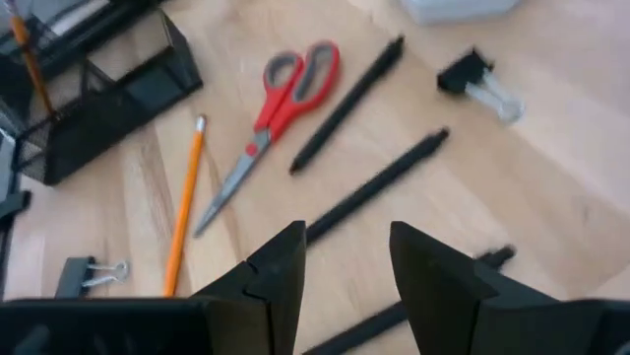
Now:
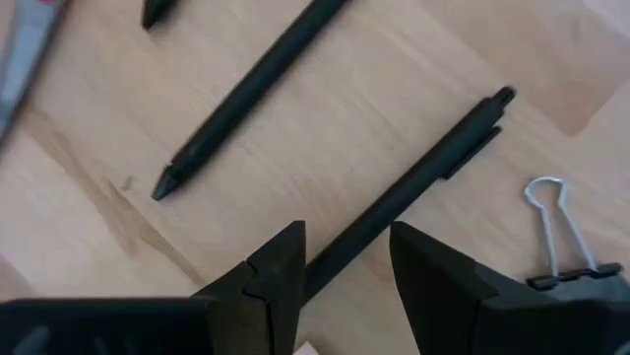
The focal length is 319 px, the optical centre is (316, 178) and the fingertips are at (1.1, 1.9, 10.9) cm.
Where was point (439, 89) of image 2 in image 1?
[455, 235]
